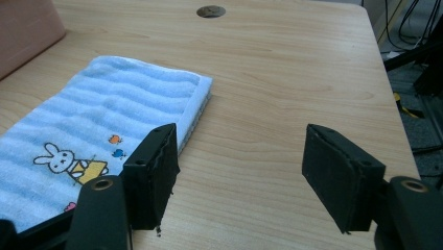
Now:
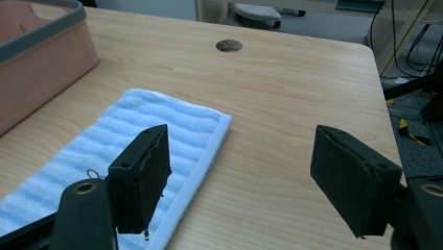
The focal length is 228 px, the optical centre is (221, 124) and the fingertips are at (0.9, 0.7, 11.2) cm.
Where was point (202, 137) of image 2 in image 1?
[179, 102]
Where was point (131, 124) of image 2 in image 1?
[98, 93]
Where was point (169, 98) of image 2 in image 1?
[142, 63]
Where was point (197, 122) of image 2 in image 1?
[174, 87]
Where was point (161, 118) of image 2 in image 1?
[133, 85]
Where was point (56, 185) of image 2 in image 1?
[7, 161]
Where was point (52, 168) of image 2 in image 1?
[2, 143]
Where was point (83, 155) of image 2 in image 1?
[39, 128]
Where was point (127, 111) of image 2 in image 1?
[95, 80]
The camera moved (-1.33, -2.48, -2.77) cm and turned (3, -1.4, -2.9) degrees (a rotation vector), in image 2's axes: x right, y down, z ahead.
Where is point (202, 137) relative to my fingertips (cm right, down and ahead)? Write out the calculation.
Same point in image 1: (179, 102)
Lens distortion: small
Without the rotation = (179, 102) rotated by (-3, 1.4, 2.9) degrees = (186, 112)
Shift in y = 112 - 137 = -25 px
Pixels from centre = 112 - 124 = -12 px
Depth = (focal length · move down - pixels from centre · move ahead) / shift = (228 · (-2.48) - (-12) · (-2.77)) / (-25) = (-565.44 - 33.24) / (-25) = -598.68 / (-25) = 23.9 cm
Right of the camera = (x - centre x) · depth / focal length = (202 - 221) · 23.9 / 228 = -2.0 cm
Down from the camera = (y - centre y) · depth / focal length = (137 - 124) · 23.9 / 228 = 1.4 cm
Offset = (right, down, depth) - fingertips = (-2.0, 1.4, 23.9) - (0.9, 0.7, 11.2) = (-2.9, 0.7, 12.7) cm
Between the fingers? no
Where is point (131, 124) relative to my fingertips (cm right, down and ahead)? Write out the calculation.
Same point in image 1: (98, 93)
Lens distortion: small
Without the rotation = (98, 93) rotated by (-3, 1.4, 2.9) degrees = (107, 99)
Shift in y = 99 - 124 = -25 px
Pixels from centre = 99 - 124 = -25 px
Depth = (focal length · move down - pixels from centre · move ahead) / shift = (228 · (-2.48) - (-25) · (-2.77)) / (-25) = (-565.44 - 69.25) / (-25) = -634.69 / (-25) = 25.4 cm
Right of the camera = (x - centre x) · depth / focal length = (131 - 221) · 25.4 / 228 = -10.0 cm
Down from the camera = (y - centre y) · depth / focal length = (124 - 124) · 25.4 / 228 = 0.0 cm
Offset = (right, down, depth) - fingertips = (-10.0, 0.0, 25.4) - (0.9, 0.7, 11.2) = (-10.9, -0.7, 14.2) cm
Between the fingers? no
